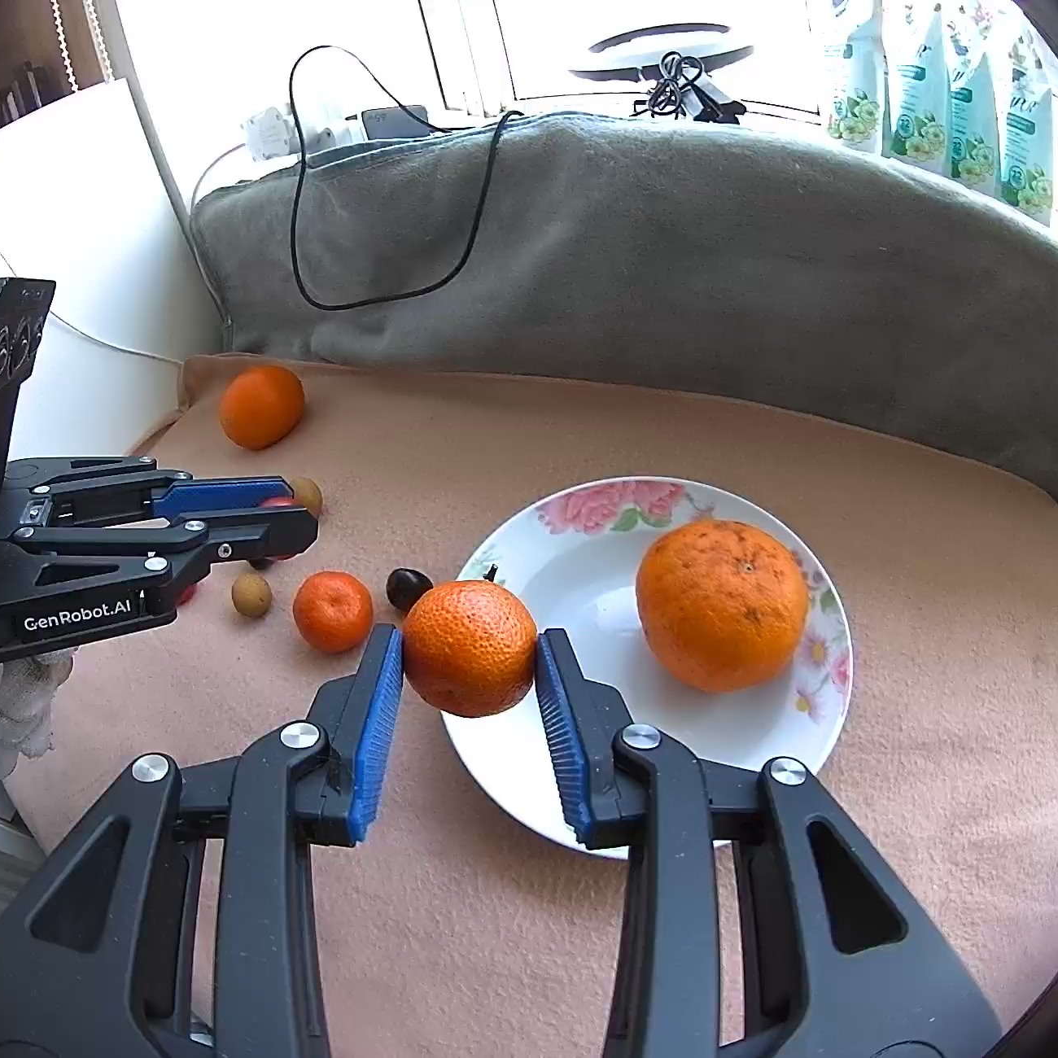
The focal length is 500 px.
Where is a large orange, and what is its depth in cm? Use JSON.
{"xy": [722, 605], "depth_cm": 15.8}
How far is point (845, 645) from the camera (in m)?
0.157
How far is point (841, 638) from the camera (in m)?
0.161
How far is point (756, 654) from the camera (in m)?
0.152
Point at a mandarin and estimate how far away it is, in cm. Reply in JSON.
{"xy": [470, 646], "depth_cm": 11.3}
